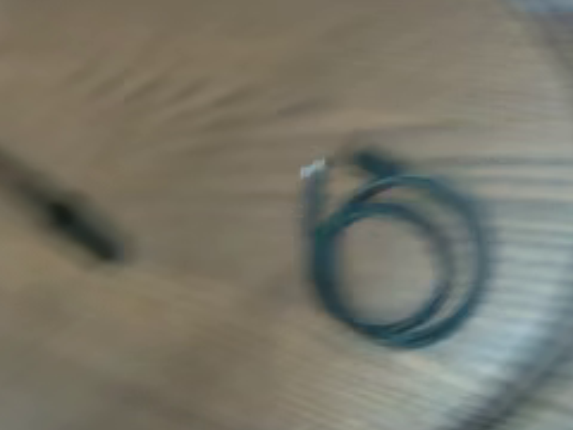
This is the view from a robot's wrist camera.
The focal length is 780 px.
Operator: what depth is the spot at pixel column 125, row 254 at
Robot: Estimated at 48.9 cm.
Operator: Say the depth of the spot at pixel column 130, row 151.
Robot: The depth is 50.2 cm.
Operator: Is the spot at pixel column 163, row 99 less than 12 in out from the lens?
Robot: No.
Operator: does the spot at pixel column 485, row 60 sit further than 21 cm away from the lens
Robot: Yes.
